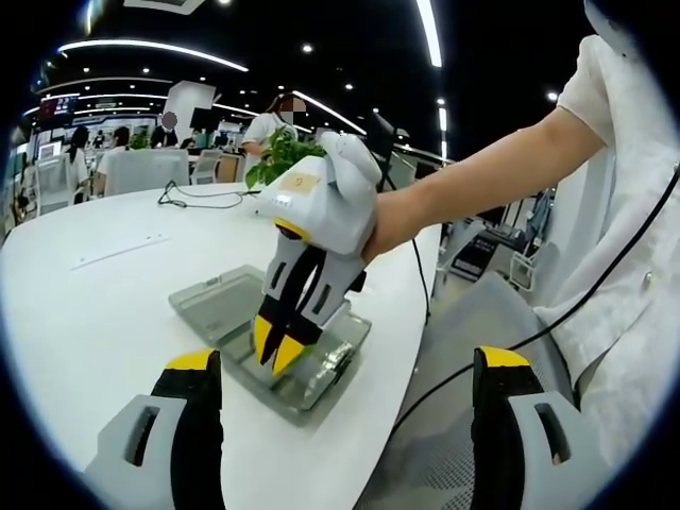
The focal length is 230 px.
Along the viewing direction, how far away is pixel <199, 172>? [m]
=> 2.20 metres, roughly.
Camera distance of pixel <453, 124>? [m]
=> It's about 4.01 metres away.
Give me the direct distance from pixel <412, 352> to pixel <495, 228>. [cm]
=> About 321 centimetres.
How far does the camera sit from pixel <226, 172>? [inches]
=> About 150 inches.
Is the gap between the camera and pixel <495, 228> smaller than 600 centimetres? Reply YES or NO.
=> YES.
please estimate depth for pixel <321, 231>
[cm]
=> Approximately 13 centimetres.
